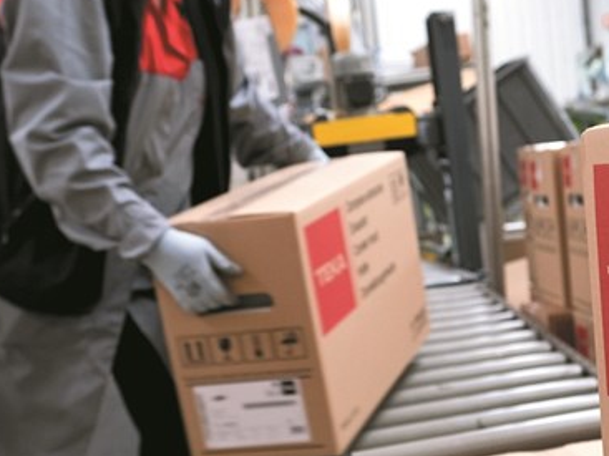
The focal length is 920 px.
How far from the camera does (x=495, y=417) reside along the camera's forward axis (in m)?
1.48

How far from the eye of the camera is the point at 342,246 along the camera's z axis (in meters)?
1.50

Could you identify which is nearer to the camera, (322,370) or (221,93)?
(322,370)

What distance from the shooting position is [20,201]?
62.3 inches

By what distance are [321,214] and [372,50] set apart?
264 cm

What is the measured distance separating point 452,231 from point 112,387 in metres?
1.27

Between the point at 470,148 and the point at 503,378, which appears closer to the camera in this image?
the point at 503,378

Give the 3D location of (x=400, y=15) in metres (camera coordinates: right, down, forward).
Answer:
(0.96, -2.09, 9.22)

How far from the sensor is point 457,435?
4.68 feet

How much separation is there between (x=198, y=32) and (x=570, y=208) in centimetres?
83

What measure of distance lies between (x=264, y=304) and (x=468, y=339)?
0.79 meters

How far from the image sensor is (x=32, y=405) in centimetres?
163

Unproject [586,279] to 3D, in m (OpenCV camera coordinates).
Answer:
(0.59, 0.11, 1.86)

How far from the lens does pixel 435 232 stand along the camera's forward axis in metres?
4.24

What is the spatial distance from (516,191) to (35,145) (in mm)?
2404

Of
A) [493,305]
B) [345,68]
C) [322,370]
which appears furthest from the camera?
[345,68]

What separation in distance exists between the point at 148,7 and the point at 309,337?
0.64 metres

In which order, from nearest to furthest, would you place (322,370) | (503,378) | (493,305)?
(322,370) < (503,378) < (493,305)

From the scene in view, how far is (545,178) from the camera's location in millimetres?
2044

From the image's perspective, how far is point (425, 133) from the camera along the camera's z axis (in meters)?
2.92

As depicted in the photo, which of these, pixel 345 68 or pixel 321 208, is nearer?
pixel 321 208

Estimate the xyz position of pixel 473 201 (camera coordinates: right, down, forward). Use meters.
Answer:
(0.50, -0.08, 2.67)

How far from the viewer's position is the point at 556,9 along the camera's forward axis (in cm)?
921
